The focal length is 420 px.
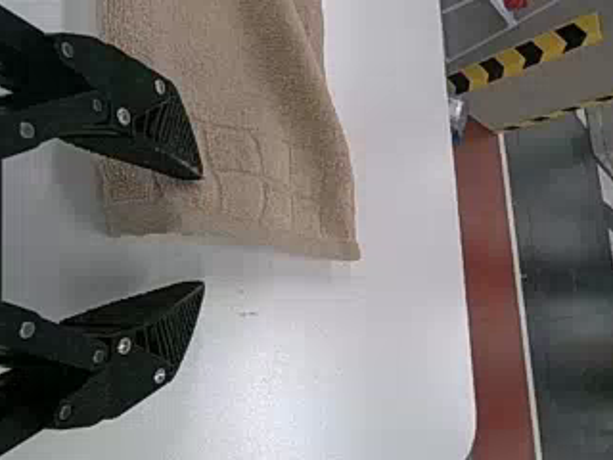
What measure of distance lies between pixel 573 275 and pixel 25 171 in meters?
4.474

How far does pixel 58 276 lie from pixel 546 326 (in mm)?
3452

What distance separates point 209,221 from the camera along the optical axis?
226mm

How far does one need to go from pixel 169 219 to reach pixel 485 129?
2875mm

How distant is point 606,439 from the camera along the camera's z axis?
3.649 meters

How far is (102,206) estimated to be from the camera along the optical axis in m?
0.209

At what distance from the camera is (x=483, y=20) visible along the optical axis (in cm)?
202.9

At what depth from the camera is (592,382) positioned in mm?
3645

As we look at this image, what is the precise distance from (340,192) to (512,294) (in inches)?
105.48

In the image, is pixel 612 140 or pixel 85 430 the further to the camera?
pixel 612 140

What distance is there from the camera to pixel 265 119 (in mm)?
263

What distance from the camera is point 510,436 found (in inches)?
87.85

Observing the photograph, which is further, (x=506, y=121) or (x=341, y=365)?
(x=506, y=121)

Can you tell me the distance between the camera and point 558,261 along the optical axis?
11.348ft

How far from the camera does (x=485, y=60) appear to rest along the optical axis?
6.736 feet

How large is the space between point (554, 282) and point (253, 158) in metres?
3.714

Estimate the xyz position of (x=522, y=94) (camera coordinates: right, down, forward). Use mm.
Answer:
(1243, -780, 2270)

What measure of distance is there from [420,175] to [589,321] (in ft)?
14.865

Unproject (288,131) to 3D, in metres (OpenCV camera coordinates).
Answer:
(-0.011, -0.064, 0.273)

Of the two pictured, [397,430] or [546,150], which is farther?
[546,150]

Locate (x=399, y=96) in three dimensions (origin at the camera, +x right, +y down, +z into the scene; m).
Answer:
(0.091, -0.130, 0.399)

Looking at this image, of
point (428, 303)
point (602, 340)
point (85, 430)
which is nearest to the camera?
point (85, 430)

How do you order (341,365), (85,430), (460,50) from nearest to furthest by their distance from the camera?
(85,430), (341,365), (460,50)
